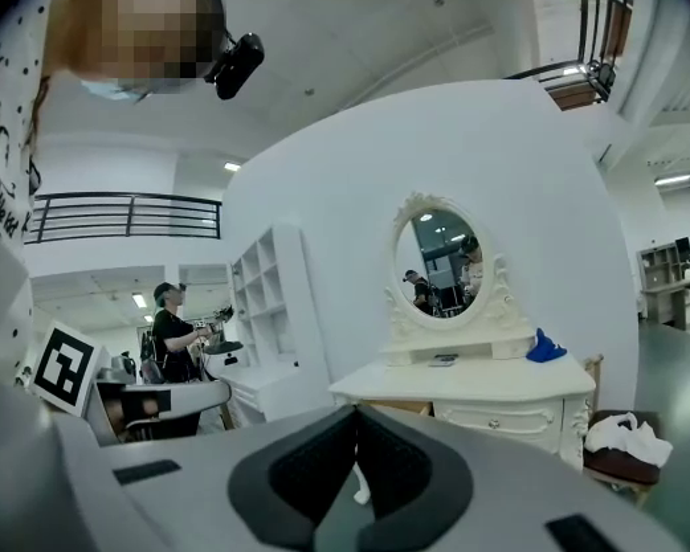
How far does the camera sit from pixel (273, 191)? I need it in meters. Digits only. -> 2.07
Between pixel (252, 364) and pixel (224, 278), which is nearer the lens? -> pixel (252, 364)
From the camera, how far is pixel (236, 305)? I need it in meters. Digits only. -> 2.05
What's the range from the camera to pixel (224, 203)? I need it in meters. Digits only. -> 3.29
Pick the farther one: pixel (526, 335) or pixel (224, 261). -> pixel (224, 261)
